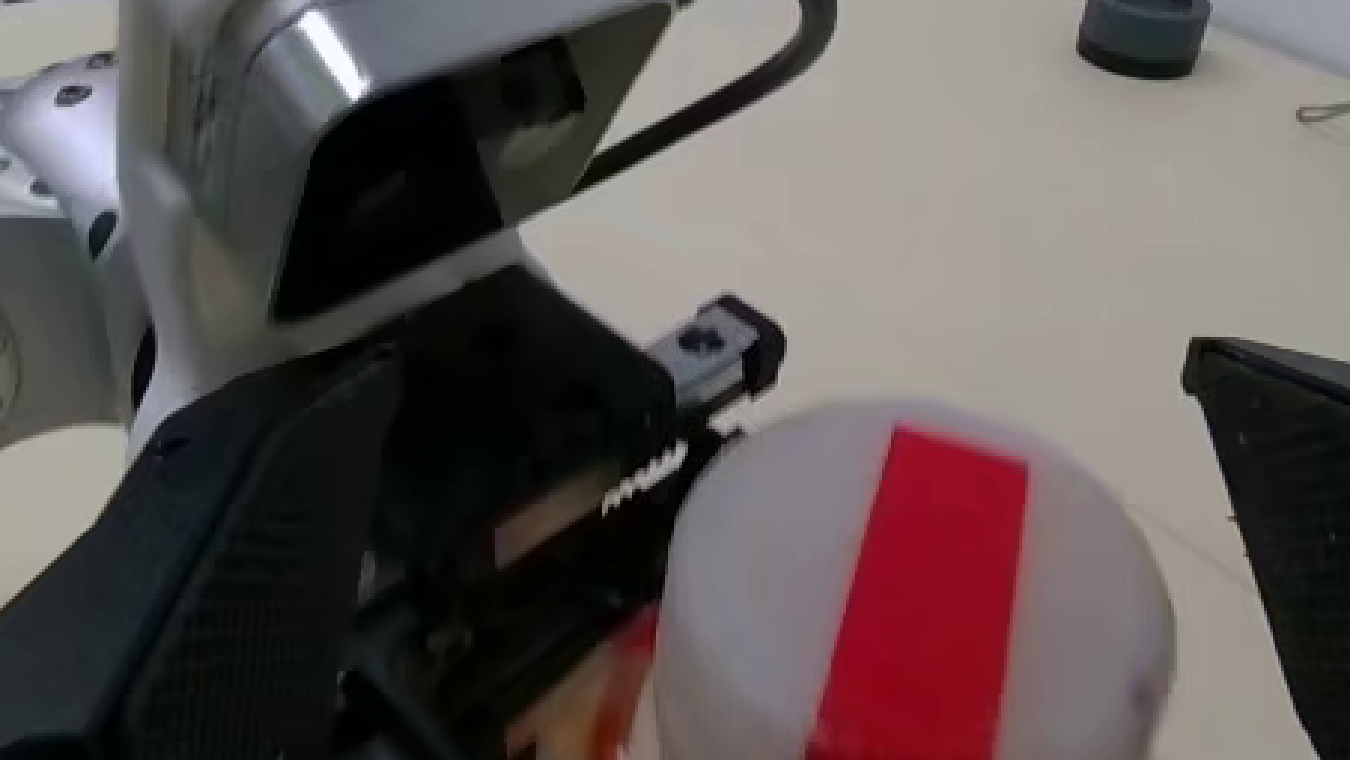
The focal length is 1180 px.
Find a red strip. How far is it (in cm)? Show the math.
Pixel: (901, 749)
Edges: (835, 642), (1005, 687)
Size in pixels = sqrt((1005 - 835)**2 + (687 - 642)**2) = 176 px
Real size ~ 1.3 cm
Distance from the camera = focal length * real size / size in pixels = 1180 * 1.3 / 176 = 8.7 cm
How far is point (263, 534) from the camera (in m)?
0.073
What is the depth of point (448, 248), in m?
0.147
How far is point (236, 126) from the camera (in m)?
0.109
